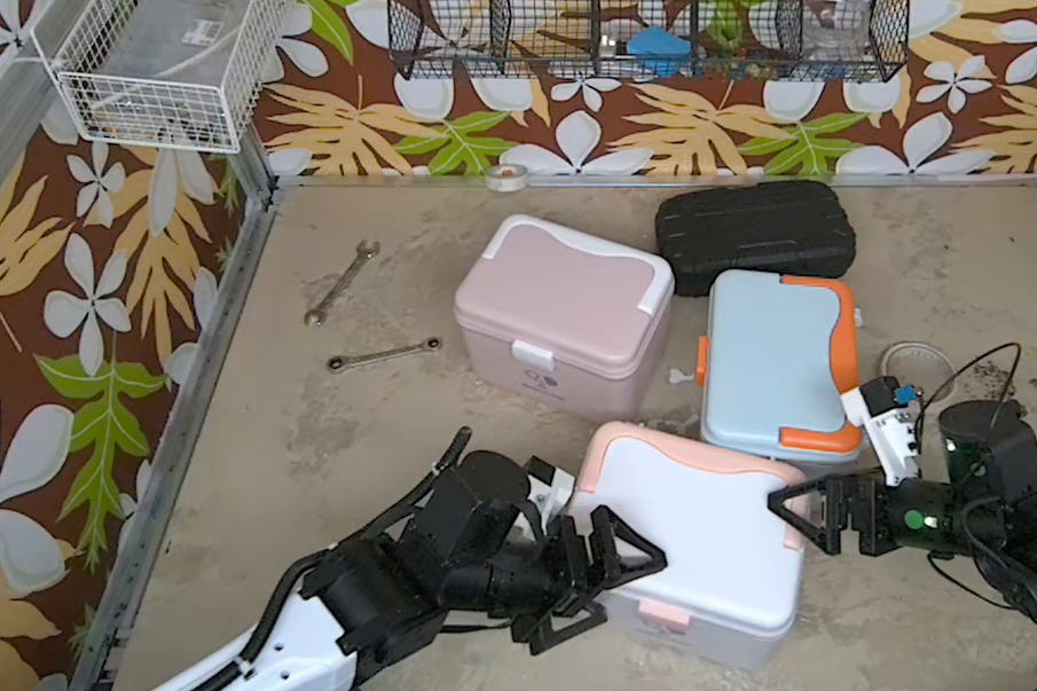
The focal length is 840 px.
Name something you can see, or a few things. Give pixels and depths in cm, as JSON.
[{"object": "white wire basket", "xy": [169, 37], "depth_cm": 87.2}, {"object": "blue object in basket", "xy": [661, 52], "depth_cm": 96.0}, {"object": "large steel wrench", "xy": [313, 316], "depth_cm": 108.5}, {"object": "small steel wrench", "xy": [336, 366], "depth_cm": 103.2}]
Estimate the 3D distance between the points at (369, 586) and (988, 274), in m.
0.89
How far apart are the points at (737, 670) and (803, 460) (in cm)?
21.7
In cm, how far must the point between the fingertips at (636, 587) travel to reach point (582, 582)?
10.3
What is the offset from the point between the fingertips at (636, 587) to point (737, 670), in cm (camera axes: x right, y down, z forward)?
10.0, 11.2, 7.8
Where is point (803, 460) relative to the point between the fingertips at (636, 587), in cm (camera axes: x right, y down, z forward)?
16.3, -9.6, 6.9
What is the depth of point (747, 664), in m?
0.82
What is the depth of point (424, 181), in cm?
125.9
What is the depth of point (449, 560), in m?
0.60
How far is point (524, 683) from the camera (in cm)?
81.4
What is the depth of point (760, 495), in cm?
76.9
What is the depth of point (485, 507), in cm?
59.7
